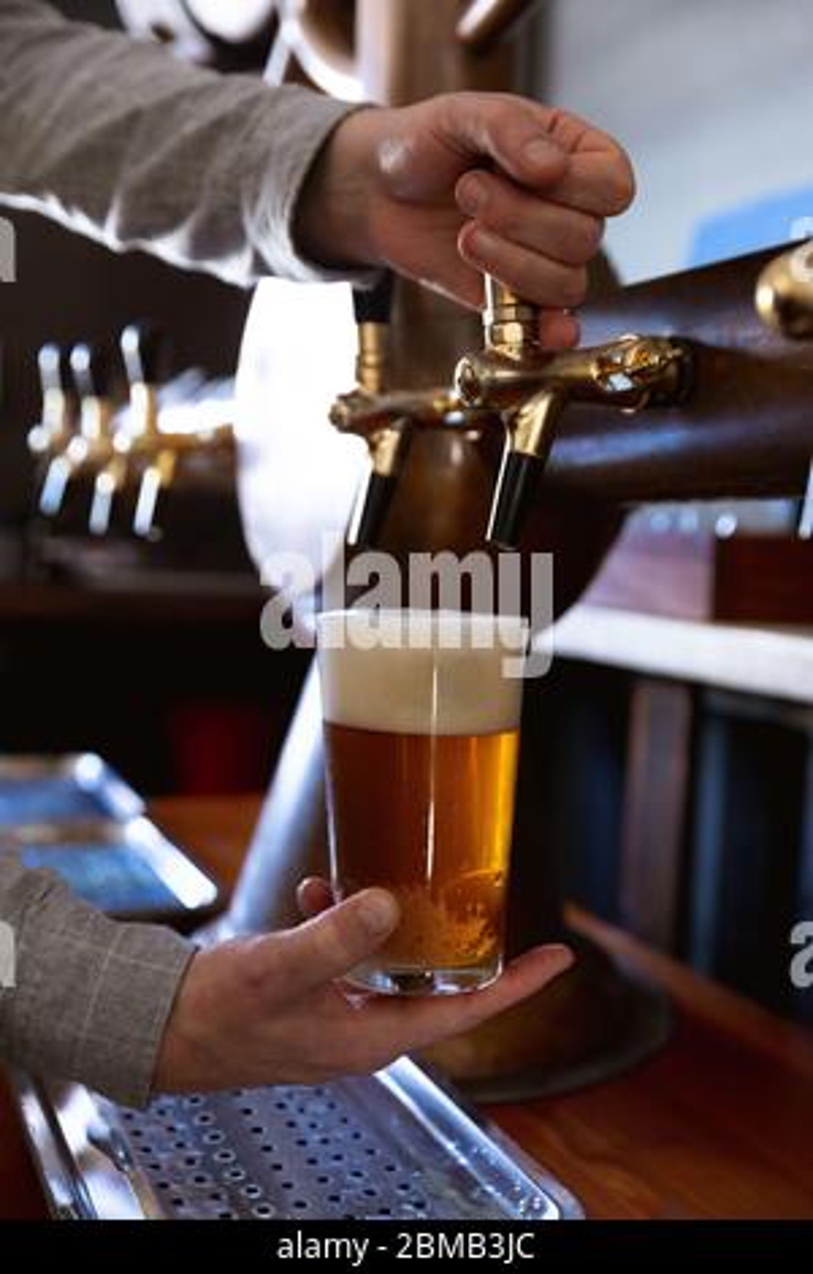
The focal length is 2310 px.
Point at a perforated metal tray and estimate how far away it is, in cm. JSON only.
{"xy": [288, 1158], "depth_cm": 101.9}
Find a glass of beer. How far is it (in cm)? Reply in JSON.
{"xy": [424, 784], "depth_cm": 87.2}
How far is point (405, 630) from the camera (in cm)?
87.1
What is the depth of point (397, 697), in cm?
87.1
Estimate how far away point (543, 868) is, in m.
1.192
